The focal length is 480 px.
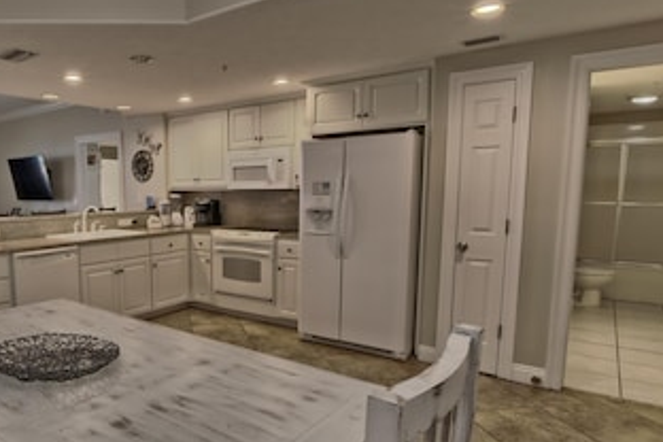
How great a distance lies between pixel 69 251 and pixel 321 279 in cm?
212

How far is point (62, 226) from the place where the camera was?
4.14m

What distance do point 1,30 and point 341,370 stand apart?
2979 mm

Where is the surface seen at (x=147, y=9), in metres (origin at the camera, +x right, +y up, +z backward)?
(-0.91, 1.02, -2.25)

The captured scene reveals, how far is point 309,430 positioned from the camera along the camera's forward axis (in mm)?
1171

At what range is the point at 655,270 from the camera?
5914mm

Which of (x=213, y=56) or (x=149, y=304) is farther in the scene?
(x=149, y=304)

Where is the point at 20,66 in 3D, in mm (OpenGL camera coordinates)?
(-1999, 1007, -2749)

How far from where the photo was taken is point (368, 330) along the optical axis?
12.9 ft

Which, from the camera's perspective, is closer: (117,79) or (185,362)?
(185,362)

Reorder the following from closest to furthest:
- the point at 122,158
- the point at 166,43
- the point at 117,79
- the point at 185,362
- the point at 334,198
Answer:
the point at 185,362
the point at 166,43
the point at 117,79
the point at 334,198
the point at 122,158

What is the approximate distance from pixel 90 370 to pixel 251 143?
11.8 ft

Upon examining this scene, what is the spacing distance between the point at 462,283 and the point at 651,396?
3.91ft

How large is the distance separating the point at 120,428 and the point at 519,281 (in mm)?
2968

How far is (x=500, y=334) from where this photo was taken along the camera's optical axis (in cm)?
359

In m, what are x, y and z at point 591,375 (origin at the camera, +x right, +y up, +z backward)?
(1.62, -1.06, -3.82)

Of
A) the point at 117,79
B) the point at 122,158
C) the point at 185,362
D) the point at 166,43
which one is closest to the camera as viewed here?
the point at 185,362

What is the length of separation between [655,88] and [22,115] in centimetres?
727

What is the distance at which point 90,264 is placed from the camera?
3.78m

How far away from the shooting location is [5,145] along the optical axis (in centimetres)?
681

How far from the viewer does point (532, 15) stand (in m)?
2.89

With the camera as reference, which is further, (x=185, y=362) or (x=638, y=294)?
(x=638, y=294)

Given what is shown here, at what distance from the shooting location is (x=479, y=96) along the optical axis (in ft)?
11.9
